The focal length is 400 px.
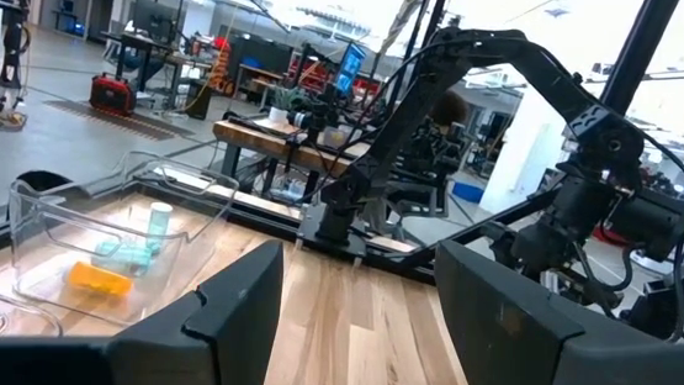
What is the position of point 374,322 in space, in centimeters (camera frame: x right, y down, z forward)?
(4.4, 17.9, 55.1)

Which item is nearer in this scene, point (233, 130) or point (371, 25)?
point (233, 130)

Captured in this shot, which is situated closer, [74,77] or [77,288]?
[77,288]

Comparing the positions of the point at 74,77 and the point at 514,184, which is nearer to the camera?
the point at 514,184

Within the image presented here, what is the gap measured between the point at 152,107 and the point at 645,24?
227.72 inches

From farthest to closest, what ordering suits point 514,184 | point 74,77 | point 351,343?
point 74,77 → point 514,184 → point 351,343

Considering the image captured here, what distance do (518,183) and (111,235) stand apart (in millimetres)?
4602

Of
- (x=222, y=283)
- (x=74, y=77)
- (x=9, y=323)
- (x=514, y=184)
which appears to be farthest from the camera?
(x=74, y=77)

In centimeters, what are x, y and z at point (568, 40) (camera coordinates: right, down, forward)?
(247.1, -166.0, 438.0)

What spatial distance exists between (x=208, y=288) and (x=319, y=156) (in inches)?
65.23

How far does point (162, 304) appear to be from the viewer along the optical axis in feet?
1.439

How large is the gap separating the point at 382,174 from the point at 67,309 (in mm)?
470

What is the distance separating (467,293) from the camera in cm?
8.7

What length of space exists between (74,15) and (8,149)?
9.831ft

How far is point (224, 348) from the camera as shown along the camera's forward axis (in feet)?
0.201

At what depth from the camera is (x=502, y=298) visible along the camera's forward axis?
2.91 inches

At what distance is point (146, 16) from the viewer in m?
4.785

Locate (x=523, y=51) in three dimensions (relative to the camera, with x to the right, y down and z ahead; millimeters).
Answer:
(249, -194, 552)

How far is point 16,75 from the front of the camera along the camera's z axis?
11.609 feet

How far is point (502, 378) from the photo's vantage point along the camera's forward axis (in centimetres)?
7.5

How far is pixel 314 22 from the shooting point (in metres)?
4.749

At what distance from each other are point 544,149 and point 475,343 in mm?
4785

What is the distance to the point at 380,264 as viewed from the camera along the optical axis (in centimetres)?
72.7
